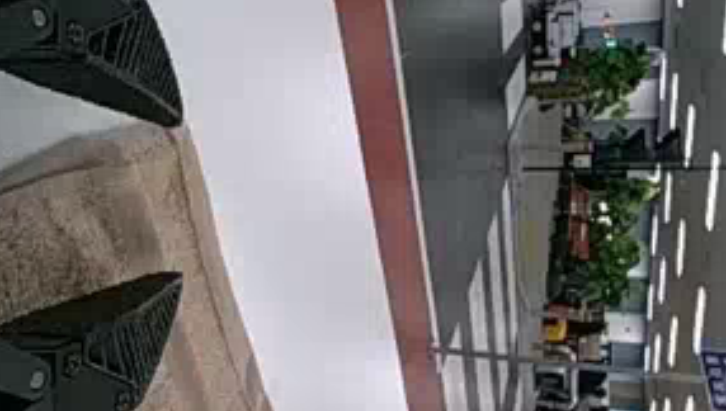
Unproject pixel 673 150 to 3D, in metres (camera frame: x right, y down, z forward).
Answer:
(3.486, -0.612, 6.041)

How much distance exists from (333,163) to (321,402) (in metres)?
0.158

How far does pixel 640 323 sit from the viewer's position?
12080 millimetres

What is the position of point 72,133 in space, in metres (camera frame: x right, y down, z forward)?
(-0.100, -0.025, 0.190)

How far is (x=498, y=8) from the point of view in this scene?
5992 mm

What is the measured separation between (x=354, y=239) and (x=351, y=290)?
0.122 feet

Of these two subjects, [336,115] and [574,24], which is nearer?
[336,115]

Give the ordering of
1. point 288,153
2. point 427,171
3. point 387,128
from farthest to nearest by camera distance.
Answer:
point 427,171, point 387,128, point 288,153

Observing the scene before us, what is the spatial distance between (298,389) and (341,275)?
0.086 meters

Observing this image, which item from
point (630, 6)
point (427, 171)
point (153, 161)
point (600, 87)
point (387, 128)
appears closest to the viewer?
point (153, 161)

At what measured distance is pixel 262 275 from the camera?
0.969ft

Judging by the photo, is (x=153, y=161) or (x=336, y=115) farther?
(x=336, y=115)

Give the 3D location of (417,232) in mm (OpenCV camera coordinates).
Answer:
(346, 168, 3476)

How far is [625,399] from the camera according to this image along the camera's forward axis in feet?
36.204

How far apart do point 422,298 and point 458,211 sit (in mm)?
1053

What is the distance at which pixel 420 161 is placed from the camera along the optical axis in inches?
137.40

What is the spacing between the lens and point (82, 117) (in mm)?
193

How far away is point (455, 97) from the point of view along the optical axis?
4.310 m

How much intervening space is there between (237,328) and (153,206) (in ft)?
0.260

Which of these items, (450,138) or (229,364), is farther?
(450,138)

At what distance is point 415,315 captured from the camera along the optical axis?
3454mm

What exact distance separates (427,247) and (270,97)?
339.3 centimetres

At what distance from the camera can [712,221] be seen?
7.870 meters
